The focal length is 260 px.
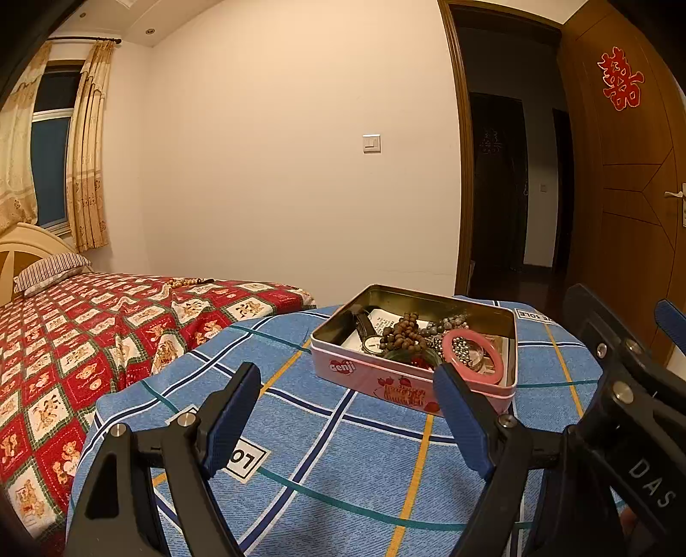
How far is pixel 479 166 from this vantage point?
2.303 metres

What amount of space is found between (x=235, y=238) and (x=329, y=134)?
0.861 meters

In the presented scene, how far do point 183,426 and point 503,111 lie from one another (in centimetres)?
330.6

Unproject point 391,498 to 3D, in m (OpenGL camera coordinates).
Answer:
(0.030, -0.136, -0.137)

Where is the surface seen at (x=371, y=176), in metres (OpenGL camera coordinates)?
(0.129, 0.596, -1.222)

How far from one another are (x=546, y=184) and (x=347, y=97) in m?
2.474

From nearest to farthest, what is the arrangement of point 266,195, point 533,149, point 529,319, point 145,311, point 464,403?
point 464,403, point 529,319, point 145,311, point 266,195, point 533,149

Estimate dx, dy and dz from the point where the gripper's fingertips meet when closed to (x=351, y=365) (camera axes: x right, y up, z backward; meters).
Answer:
(0.006, -0.031, -0.109)

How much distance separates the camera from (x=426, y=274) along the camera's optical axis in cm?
134.1

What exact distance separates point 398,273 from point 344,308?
1.109 metres

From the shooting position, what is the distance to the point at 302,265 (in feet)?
4.925

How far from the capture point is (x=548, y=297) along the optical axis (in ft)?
6.717

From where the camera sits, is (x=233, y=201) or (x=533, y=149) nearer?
(x=233, y=201)

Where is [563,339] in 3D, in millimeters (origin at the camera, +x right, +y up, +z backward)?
(302, -61, -271)

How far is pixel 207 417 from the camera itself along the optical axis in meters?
0.072

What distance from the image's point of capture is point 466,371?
0.226m

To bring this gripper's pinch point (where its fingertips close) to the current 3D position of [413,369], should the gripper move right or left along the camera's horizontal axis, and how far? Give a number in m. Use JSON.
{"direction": "right", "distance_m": 0.056}

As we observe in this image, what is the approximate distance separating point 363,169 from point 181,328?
1.152 metres

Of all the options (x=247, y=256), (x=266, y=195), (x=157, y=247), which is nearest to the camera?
(x=266, y=195)

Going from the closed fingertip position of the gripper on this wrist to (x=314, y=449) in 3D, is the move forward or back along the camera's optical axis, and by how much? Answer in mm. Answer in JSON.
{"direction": "forward", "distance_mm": 52}

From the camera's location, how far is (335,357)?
0.804 feet

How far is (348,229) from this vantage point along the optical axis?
135.6cm

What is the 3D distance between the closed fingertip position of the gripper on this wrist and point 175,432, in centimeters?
8.7

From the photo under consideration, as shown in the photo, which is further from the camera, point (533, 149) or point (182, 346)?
point (533, 149)

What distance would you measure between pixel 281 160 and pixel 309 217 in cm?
37.7

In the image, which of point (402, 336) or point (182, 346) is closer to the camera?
point (402, 336)

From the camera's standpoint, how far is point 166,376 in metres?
0.231
